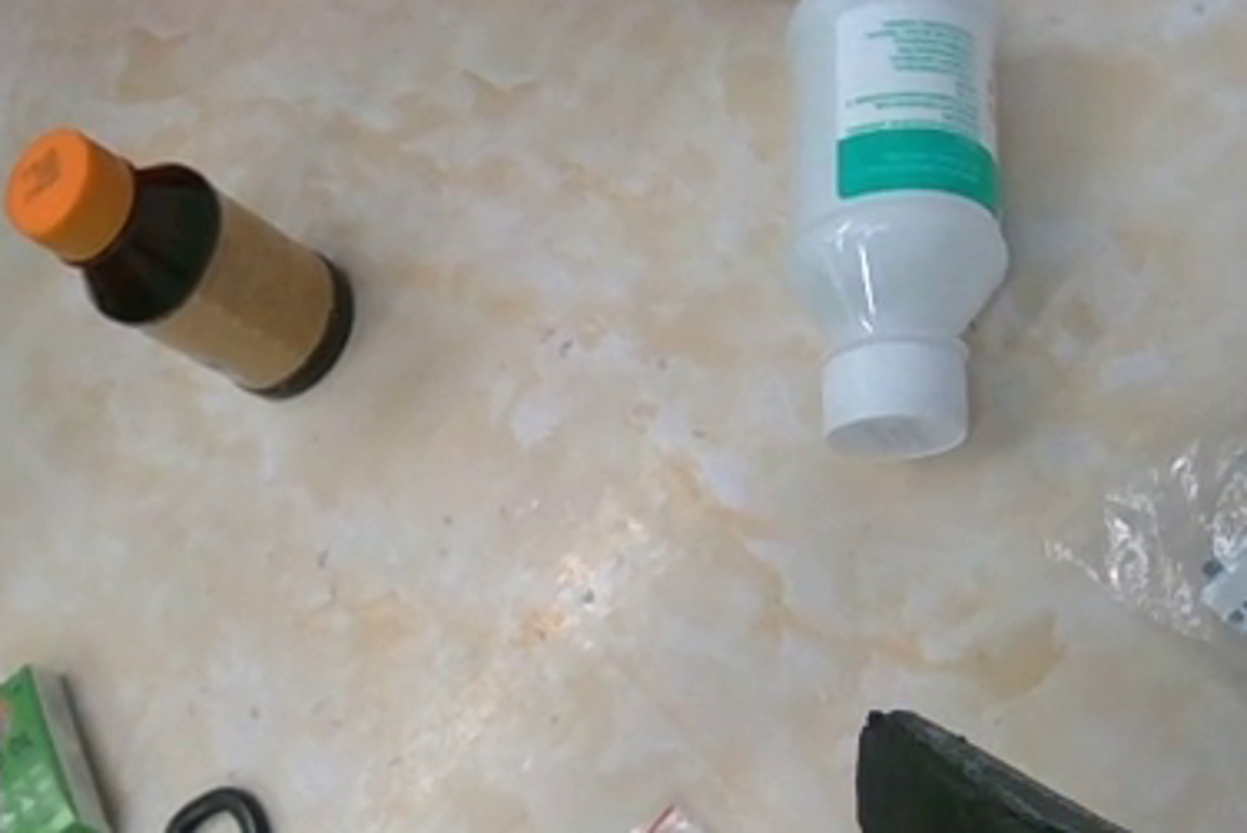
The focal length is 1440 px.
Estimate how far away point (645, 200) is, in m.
0.372
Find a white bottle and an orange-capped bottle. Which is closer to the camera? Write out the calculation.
White bottle: at (897, 21), depth ≈ 29.7 cm
Orange-capped bottle: at (200, 277), depth ≈ 36.3 cm
Compare the depths: 29.7 < 36.3
Answer: white bottle
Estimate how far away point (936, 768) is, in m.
0.126
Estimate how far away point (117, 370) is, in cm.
46.1
